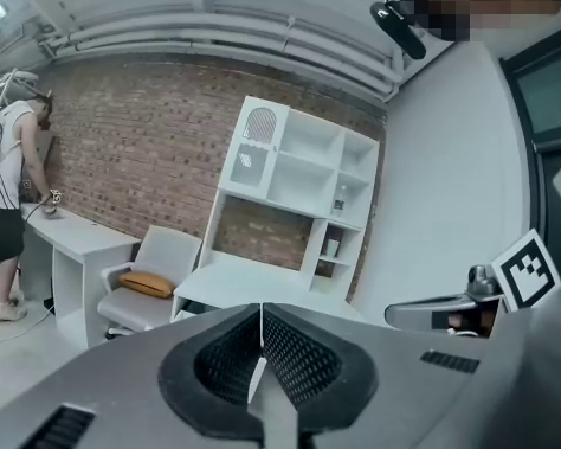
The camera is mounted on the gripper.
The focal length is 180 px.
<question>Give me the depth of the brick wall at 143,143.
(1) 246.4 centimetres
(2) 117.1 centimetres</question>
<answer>(2)</answer>
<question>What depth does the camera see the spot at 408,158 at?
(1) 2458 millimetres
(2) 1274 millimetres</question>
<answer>(2)</answer>
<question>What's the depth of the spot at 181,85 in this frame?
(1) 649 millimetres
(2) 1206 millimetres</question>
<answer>(2)</answer>
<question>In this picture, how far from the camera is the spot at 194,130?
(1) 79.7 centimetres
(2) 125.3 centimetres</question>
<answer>(2)</answer>
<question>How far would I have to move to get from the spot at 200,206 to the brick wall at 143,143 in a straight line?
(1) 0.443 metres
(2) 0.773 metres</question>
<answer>(2)</answer>
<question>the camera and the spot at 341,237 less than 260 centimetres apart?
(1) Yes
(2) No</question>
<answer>(1)</answer>
